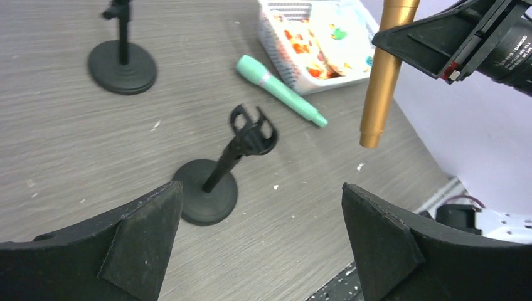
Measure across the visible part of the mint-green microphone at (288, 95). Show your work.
Actual span ~ 23.3 cm
Opposite edges: (239, 60), (327, 123)
Span in the image = sqrt((327 - 239)**2 + (123 - 60)**2) = 108 px
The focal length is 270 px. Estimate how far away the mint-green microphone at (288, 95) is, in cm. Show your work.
Distance = focal length * actual span / span in the image = 270 * 23.3 / 108 = 58.2 cm
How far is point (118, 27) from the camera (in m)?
0.396
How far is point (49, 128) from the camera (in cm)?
39.5
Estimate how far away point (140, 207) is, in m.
0.100
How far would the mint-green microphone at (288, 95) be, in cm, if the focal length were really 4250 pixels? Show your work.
Distance = focal length * actual span / span in the image = 4250 * 23.3 / 108 = 916.9 cm
